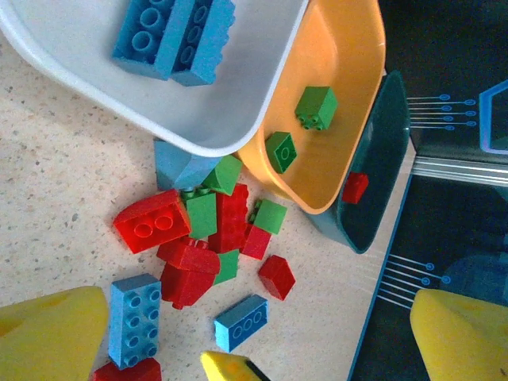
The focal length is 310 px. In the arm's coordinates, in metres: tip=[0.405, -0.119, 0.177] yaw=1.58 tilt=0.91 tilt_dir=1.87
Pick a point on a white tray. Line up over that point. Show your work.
White tray: pixel (66, 37)
Going straight down, the gripper lands at: (59, 205)
Offset right in the picture ≈ 0.016 m
Offset up in the picture ≈ 0.101 m
Picture right, in the arm's axes = (cos(yaw), sin(yaw)) = (cos(1.58), sin(1.58)) = (-0.009, 1.000)
Picture up, in the arm's axes = (-sin(yaw), cos(yaw)) = (-1.000, -0.009)
Move = offset right × picture right + offset up × picture up = 0.016 × (-0.009, 1.000) + 0.101 × (-1.000, -0.009) = (-0.101, 0.015) m
Goal = tip + move = (0.405, -0.119) + (-0.101, 0.015) = (0.304, -0.104) m
Distance to move = √((-0.101)² + 0.015²) = 0.102 m
Lined up already (within 0.02 m)? 0.102 ≥ 0.02, so no
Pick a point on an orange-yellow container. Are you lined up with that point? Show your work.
Orange-yellow container: pixel (337, 51)
Going straight down, the gripper lands at: (59, 205)
Offset right in the picture ≈ 0.336 m
Offset up in the picture ≈ 0.135 m
Picture right, in the arm's axes = (cos(yaw), sin(yaw)) = (cos(1.58), sin(1.58)) = (-0.009, 1.000)
Picture up, in the arm's axes = (-sin(yaw), cos(yaw)) = (-1.000, -0.009)
Move = offset right × picture right + offset up × picture up = 0.336 × (-0.009, 1.000) + 0.135 × (-1.000, -0.009) = (-0.138, 0.335) m
Goal = tip + move = (0.405, -0.119) + (-0.138, 0.335) = (0.267, 0.216) m
Distance to move = √((-0.138)² + 0.335²) = 0.362 m
Lined up (within 0.02 m)? 0.362 ≥ 0.02, so no
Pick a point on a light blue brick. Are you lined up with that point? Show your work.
Light blue brick: pixel (135, 305)
Going straight down, the gripper lands at: (59, 205)
Offset right in the picture ≈ 0.032 m
Offset up in the picture ≈ -0.080 m
Picture right, in the arm's axes = (cos(yaw), sin(yaw)) = (cos(1.58), sin(1.58)) = (-0.009, 1.000)
Picture up, in the arm's axes = (-sin(yaw), cos(yaw)) = (-1.000, -0.009)
Move = offset right × picture right + offset up × picture up = 0.032 × (-0.009, 1.000) + (-0.080) × (-1.000, -0.009) = (0.080, 0.033) m
Goal = tip + move = (0.405, -0.119) + (0.080, 0.033) = (0.485, -0.086) m
Distance to move = √(0.080² + 0.033²) = 0.087 m
Lined up (within 0.02 m)? 0.087 ≥ 0.02, so no
